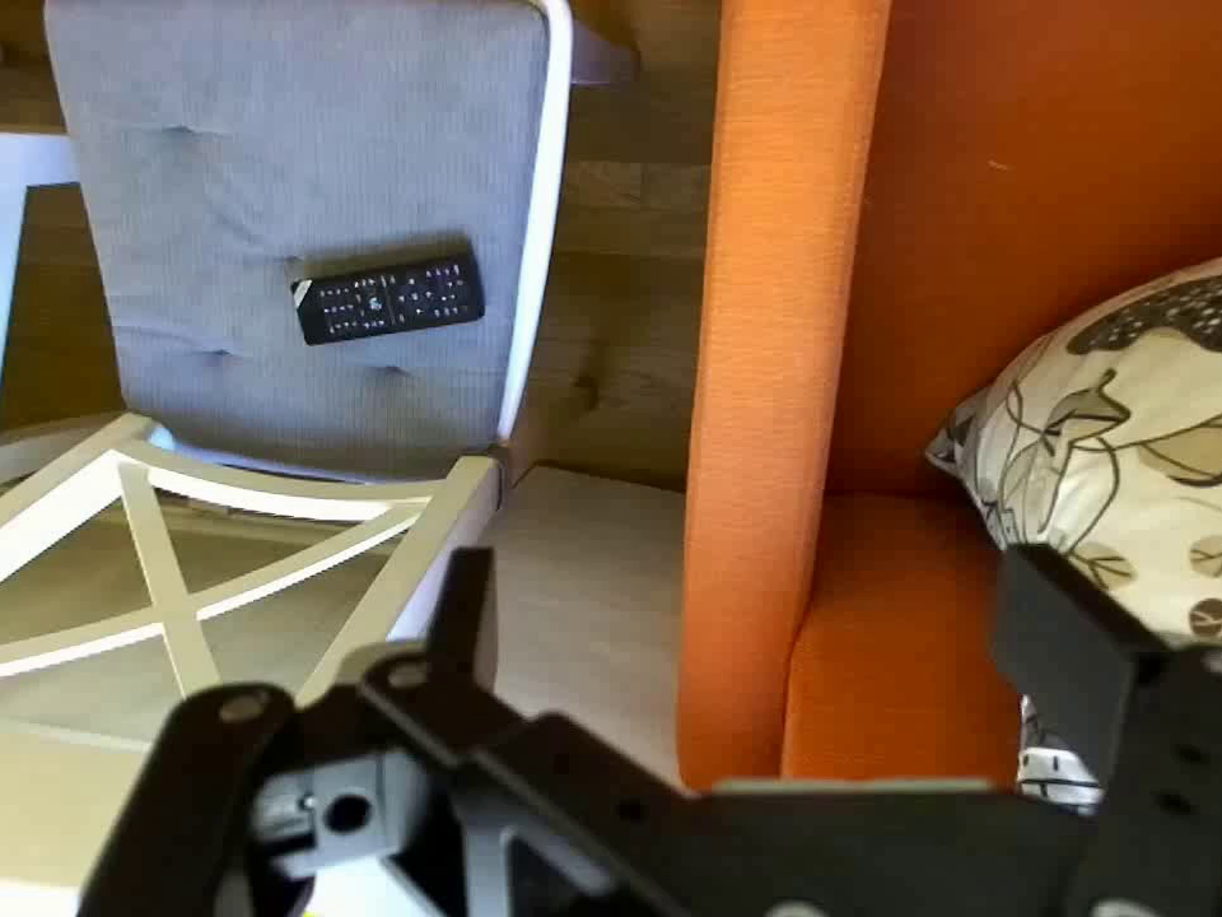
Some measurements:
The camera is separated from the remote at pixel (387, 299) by 754 mm.
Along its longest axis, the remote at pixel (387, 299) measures 158 mm.
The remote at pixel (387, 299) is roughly 53 mm across.
